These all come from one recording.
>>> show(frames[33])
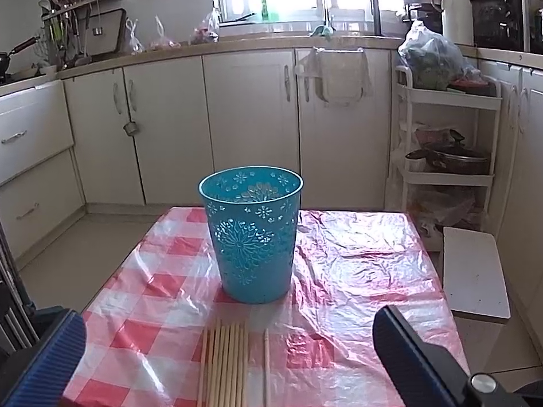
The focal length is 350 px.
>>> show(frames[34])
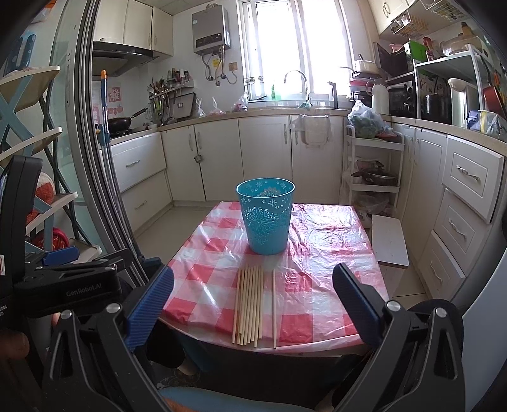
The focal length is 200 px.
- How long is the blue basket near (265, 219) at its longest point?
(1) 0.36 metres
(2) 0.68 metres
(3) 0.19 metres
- (3) 0.19 metres
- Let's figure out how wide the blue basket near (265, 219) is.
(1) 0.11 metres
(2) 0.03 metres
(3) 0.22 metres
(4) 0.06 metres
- (1) 0.11 metres
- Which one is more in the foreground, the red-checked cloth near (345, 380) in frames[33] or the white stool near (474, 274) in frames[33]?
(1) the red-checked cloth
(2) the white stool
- (1) the red-checked cloth
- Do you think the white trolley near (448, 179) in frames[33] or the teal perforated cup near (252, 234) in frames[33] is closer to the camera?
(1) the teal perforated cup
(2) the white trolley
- (1) the teal perforated cup
